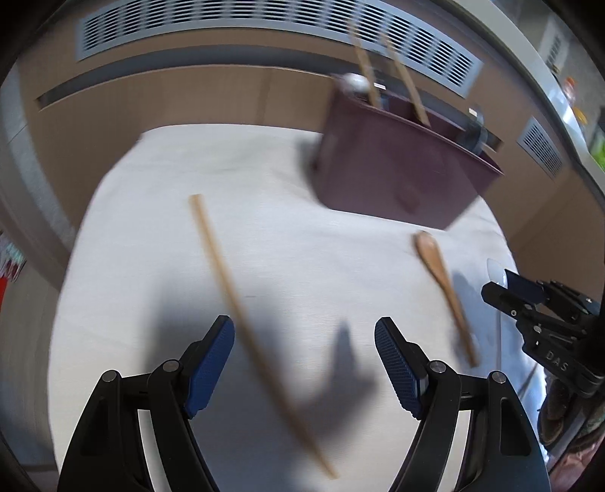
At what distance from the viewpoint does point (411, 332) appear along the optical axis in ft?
0.53

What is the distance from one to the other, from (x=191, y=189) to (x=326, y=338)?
171 mm

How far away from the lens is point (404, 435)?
4.57 inches

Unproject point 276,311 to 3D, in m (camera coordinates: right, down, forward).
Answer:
(-0.018, 0.037, 0.151)

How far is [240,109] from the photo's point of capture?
0.859 ft

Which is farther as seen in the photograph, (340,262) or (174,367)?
(340,262)

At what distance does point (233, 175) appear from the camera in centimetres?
21.1

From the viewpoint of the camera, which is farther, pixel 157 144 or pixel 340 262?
pixel 157 144

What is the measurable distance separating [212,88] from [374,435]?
0.39 m

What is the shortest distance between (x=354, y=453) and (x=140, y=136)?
41.1 cm

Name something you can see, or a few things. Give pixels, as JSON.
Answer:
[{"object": "dark horizontal groove", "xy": [160, 58]}]

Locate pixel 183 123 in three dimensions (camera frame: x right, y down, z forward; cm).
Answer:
(-17.1, -18.9, 26.2)

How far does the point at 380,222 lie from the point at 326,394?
0.16 metres

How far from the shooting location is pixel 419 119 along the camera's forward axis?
185 millimetres

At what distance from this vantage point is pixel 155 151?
214 millimetres

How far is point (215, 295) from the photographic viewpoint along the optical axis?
0.481 ft

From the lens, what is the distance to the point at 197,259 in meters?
0.16

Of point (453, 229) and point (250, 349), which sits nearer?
point (250, 349)
